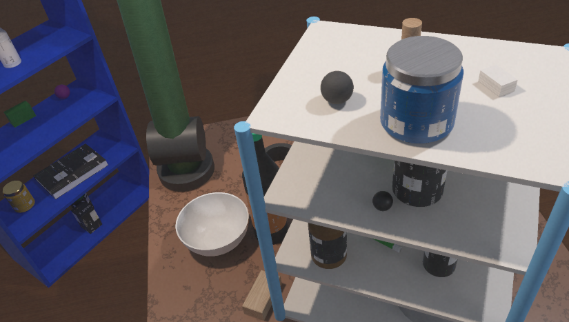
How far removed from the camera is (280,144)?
126.3 centimetres

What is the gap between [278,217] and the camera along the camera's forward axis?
3.448 ft

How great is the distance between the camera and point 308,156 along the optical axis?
2.696ft

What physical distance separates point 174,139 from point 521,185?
0.744 meters

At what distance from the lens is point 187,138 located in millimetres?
1165

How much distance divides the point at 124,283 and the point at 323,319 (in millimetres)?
1299

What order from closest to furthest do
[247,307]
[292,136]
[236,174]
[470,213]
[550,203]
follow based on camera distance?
[292,136]
[470,213]
[247,307]
[236,174]
[550,203]

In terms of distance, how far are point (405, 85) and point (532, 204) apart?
31.1 cm

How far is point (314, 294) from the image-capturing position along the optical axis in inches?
39.24

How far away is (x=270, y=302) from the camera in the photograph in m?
0.988

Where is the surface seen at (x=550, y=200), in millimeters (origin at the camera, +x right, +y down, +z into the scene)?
(1117, 168, 2117)

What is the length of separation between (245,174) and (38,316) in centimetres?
165.1

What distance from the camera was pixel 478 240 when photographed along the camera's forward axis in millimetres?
674

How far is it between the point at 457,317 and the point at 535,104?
1.127 ft

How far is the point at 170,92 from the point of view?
1.104 meters

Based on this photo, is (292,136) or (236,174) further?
(236,174)

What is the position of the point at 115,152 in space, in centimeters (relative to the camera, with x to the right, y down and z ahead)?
(-72.3, -3.5, 216.3)

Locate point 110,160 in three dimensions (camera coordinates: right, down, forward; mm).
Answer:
(-736, -3, 2132)

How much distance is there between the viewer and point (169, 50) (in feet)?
3.504

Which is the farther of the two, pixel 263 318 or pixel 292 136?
pixel 263 318

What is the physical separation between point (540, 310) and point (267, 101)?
2.185ft

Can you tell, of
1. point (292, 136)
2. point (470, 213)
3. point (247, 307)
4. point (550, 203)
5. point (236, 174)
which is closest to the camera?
point (292, 136)
